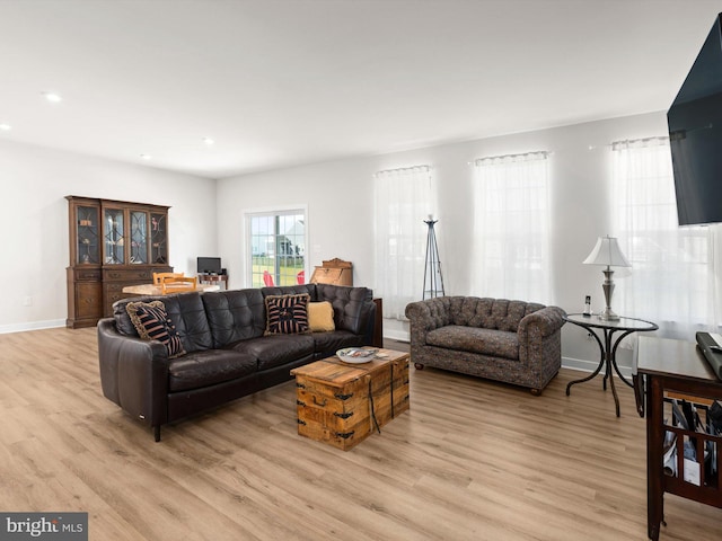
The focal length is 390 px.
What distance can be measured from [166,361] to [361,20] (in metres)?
2.53

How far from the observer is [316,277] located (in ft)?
20.4

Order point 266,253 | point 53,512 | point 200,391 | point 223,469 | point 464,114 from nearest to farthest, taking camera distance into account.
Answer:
point 53,512, point 223,469, point 200,391, point 464,114, point 266,253

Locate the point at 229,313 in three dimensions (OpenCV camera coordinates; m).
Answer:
(-1.20, 0.40, 3.51)

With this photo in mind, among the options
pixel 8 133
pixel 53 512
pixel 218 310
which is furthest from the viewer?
pixel 8 133

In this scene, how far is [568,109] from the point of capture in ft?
12.8

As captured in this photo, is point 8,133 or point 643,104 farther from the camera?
point 8,133

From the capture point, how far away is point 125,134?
4.90 metres

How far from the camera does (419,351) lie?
4.11 metres

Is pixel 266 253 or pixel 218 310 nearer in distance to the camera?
pixel 218 310

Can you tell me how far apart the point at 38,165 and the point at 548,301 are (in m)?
7.28

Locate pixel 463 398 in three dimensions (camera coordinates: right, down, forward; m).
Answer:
(0.88, 1.11, 3.33)

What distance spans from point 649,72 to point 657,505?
10.4ft

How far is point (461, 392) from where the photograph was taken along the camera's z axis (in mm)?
3471

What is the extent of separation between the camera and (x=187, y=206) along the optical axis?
747cm

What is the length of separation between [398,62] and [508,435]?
2866 mm

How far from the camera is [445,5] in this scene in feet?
7.52

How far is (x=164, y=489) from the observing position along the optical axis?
201 cm

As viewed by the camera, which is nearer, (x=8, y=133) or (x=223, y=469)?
(x=223, y=469)

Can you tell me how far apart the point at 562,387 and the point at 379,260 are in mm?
2896

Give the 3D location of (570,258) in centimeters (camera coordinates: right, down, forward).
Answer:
(234, -13, 430)

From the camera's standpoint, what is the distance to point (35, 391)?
3.34m

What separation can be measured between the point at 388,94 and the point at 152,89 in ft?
7.05
